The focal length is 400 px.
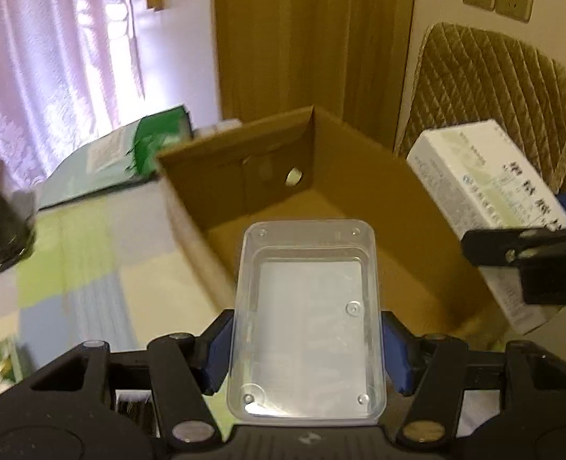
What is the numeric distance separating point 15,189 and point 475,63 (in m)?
0.855

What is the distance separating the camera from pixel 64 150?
52.81 inches

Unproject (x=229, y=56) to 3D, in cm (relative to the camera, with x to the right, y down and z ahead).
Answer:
(-9.9, -31.2, 65.8)

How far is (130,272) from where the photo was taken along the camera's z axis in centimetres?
44.5

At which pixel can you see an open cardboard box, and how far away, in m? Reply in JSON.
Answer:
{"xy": [234, 182], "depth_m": 0.475}

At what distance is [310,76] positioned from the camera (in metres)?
0.775

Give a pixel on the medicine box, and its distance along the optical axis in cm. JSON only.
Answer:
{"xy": [482, 187], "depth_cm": 18.3}

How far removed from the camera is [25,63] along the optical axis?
1.077 m

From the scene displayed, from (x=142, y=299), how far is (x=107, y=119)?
119.4 cm

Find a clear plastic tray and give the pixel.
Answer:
(305, 319)

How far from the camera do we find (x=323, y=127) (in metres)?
0.472

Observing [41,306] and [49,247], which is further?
[49,247]

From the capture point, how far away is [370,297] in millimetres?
143

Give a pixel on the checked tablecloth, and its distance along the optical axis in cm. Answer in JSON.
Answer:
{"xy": [71, 266], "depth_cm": 45.1}

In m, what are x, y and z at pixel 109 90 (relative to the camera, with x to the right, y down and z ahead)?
(-0.650, -0.511, 1.296)

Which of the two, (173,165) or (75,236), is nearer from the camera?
(173,165)

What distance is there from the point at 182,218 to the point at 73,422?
0.968 feet

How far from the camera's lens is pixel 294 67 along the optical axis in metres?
0.742

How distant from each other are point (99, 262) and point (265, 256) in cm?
37.5

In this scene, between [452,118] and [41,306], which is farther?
[452,118]

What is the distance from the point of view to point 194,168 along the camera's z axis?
0.433 metres
